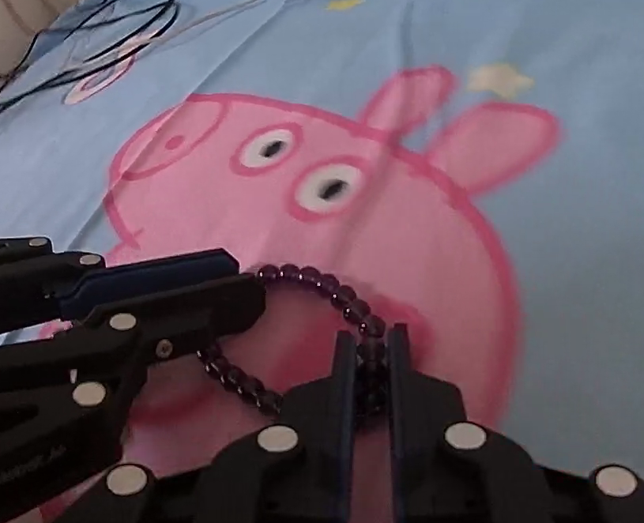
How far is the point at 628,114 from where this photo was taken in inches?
6.07

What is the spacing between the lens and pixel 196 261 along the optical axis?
15.0 centimetres

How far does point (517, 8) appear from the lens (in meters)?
0.23

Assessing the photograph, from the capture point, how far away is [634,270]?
0.12 metres

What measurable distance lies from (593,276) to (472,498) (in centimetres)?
8.2

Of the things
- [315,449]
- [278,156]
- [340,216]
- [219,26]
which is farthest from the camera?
[219,26]

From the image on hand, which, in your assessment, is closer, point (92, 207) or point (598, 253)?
point (598, 253)

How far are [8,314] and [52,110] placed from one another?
0.29m

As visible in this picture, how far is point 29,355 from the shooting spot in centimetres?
9.5

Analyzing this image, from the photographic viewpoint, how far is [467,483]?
7.2cm

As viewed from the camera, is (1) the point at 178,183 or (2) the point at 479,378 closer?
(2) the point at 479,378

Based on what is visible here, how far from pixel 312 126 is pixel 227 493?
0.17 metres

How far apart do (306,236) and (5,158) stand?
1.006 ft

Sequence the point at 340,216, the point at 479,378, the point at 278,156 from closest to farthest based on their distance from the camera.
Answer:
the point at 479,378, the point at 340,216, the point at 278,156

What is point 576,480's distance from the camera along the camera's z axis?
69mm

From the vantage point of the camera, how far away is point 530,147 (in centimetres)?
16.0

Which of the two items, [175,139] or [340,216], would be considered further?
[175,139]

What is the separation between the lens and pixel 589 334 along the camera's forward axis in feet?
0.37

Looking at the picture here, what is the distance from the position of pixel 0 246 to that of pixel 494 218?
0.553 feet

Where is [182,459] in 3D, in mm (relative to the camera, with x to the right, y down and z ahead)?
(-41, 58, 130)

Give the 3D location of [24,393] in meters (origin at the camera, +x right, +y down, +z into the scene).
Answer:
(-0.063, 0.029, 0.086)

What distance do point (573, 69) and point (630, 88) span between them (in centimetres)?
2.9

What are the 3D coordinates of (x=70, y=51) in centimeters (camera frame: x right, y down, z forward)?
(-28.1, -22.0, 44.2)
